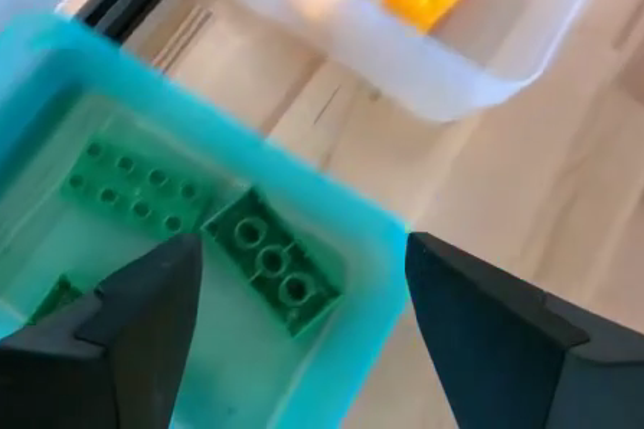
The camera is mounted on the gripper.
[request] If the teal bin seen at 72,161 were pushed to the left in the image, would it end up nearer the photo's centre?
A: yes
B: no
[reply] B
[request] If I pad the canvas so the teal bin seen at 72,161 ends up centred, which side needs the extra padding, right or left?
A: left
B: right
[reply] A
